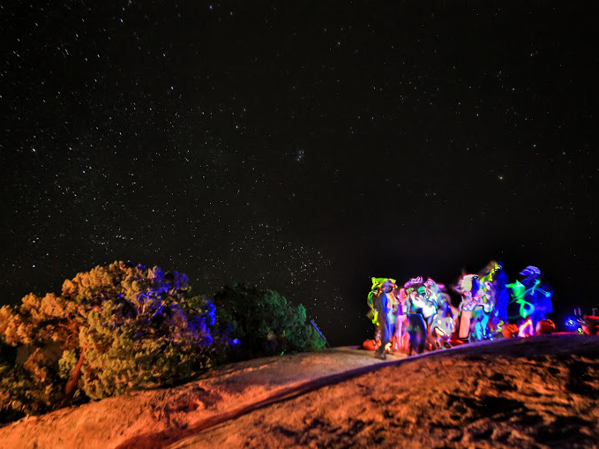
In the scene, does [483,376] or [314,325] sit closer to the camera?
[483,376]

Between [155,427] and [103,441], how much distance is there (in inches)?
39.5

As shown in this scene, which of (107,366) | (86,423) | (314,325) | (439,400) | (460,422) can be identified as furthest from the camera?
(314,325)

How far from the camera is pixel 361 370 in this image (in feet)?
23.6

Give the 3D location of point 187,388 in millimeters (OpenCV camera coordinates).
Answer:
(-2734, 4034, 8939)

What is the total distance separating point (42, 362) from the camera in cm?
1021

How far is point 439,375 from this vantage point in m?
5.02

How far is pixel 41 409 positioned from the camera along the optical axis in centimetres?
950

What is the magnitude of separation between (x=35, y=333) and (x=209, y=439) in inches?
317

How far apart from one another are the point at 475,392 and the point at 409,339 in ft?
26.6

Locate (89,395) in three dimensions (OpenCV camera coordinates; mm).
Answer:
(-5290, 4337, 9296)

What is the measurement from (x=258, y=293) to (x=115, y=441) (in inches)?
446

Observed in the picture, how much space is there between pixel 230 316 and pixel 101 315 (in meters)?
6.33

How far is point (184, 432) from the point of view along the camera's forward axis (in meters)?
6.61

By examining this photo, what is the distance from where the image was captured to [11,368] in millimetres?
10075

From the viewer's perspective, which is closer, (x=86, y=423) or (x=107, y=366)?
(x=86, y=423)

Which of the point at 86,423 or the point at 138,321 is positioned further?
the point at 138,321

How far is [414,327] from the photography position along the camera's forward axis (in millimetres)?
11775

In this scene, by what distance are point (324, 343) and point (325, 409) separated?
14.4 meters

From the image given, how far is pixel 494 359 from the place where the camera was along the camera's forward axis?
508cm

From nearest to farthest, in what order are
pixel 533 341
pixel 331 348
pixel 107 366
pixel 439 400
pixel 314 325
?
pixel 439 400, pixel 533 341, pixel 107 366, pixel 331 348, pixel 314 325

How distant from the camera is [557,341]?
557 cm

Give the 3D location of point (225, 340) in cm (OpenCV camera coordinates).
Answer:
(-266, 419, 1311)
